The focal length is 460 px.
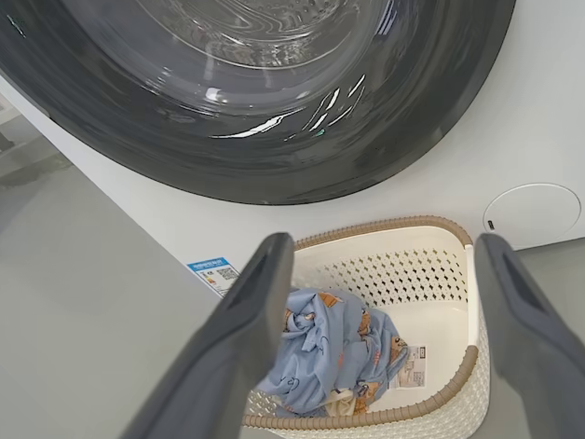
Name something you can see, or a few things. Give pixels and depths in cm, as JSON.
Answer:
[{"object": "basket", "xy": [444, 276], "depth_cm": 53.3}]

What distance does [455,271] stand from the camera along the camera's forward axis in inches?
20.20

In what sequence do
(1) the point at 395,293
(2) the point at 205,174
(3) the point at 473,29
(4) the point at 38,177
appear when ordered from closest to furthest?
(3) the point at 473,29 < (2) the point at 205,174 < (1) the point at 395,293 < (4) the point at 38,177

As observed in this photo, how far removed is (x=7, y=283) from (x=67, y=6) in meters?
1.067

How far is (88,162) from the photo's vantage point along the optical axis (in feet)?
1.821

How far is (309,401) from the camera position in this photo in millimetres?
463

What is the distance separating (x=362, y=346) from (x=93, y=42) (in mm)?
408

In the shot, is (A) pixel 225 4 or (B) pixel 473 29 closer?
(B) pixel 473 29

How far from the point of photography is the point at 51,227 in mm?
1399

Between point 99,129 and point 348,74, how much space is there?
255 millimetres

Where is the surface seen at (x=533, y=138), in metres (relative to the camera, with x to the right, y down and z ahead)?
(0.232, -0.077, 0.409)

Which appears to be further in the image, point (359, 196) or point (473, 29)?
point (359, 196)

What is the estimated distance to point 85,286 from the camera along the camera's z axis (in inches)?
41.51

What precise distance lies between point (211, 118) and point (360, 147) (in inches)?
5.96

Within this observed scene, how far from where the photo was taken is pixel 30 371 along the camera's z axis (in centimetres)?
94.6

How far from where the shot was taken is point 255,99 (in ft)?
1.523

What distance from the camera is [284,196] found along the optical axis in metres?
0.486

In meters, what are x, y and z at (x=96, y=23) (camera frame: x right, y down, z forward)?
(-0.180, -0.180, 0.434)
